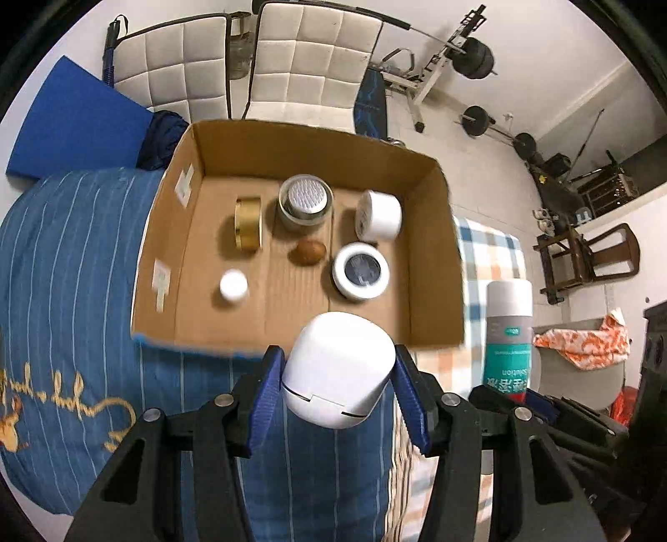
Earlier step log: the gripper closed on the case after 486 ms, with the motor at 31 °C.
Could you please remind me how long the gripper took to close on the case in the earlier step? 486 ms
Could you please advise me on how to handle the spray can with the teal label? Grip it gently around the middle of its body, keeping it upright and avoiding pressure on the cap.
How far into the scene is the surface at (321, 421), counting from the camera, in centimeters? about 9.9 cm
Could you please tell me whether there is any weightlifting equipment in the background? Yes, there are barbells.
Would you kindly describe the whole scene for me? A gripper holds a rounded white case over an open cardboard box with several small items inside. The box rests on a striped blue fabric surface beside a checked cloth and a spray can. Behind it are cream padded chairs, barbells and a dark wooden chair on a pale tiled floor.
